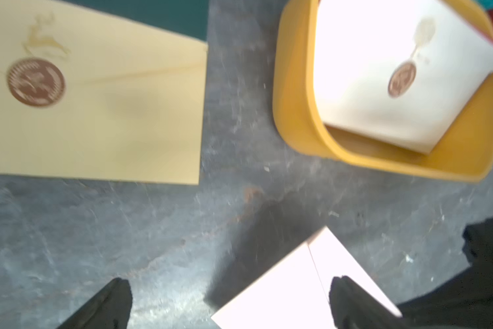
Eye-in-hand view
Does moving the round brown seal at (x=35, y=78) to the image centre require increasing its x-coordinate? yes
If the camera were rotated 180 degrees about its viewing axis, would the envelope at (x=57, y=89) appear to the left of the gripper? no
